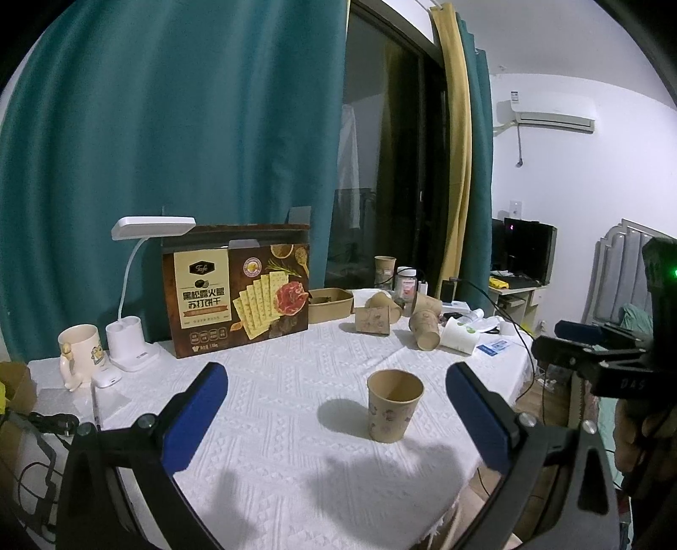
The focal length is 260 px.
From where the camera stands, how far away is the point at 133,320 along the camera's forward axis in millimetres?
432

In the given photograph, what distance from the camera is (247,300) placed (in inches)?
20.96

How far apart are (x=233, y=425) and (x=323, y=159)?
631 millimetres

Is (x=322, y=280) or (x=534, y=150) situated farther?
(x=534, y=150)

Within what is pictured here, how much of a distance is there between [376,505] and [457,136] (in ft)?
4.58

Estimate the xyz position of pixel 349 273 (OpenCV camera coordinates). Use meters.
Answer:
(0.088, -0.094, 1.661)

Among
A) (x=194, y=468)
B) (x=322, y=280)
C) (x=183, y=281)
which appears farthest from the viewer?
(x=322, y=280)

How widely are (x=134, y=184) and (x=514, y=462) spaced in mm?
647

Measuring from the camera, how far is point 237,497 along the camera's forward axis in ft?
0.66

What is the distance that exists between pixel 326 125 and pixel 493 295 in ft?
3.93

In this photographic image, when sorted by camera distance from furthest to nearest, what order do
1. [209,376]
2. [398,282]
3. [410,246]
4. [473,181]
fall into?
[410,246]
[473,181]
[398,282]
[209,376]

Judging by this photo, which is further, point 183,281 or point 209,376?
point 183,281

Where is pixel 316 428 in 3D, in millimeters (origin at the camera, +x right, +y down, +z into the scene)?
(-27, 198, 330)

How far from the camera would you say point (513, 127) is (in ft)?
5.26

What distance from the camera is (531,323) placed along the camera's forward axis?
5.385 feet

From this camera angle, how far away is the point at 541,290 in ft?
4.90

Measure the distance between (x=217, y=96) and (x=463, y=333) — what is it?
2.593 feet

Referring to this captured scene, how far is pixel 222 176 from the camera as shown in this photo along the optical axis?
21.03 inches

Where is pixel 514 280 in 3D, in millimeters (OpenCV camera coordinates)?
(1175, -52, 1414)

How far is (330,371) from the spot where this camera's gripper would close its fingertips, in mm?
372

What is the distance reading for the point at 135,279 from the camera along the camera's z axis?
464 mm

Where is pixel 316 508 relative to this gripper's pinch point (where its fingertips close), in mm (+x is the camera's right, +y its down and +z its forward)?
(-20, 199, 72)

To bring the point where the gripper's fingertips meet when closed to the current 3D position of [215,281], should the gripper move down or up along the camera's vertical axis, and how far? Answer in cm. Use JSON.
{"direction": "up", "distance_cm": 4.7}

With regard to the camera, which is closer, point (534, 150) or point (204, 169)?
point (204, 169)

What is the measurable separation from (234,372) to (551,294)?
227.1 centimetres

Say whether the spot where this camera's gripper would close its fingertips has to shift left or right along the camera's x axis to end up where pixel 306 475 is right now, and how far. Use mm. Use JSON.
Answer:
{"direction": "left", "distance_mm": 34}

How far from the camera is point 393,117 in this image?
1287 mm
